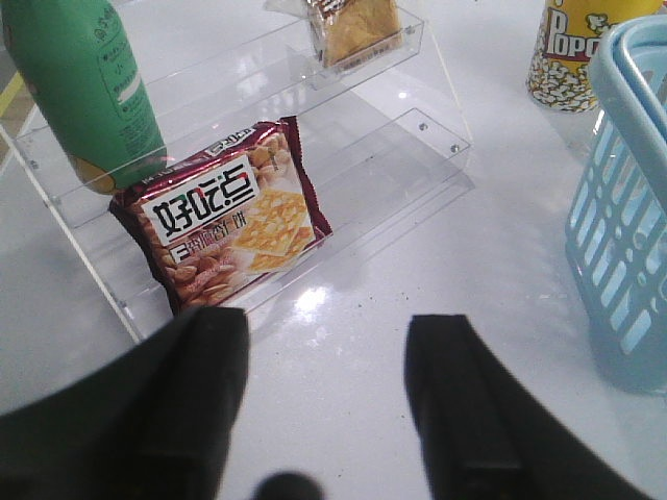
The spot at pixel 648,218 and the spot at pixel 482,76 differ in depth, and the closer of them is the spot at pixel 648,218.
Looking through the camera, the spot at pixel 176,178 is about 34 cm away.
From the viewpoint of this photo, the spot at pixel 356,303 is 42 cm away.
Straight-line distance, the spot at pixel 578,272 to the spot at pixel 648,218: 12 cm.
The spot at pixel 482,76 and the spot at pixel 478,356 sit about 58 cm from each other.
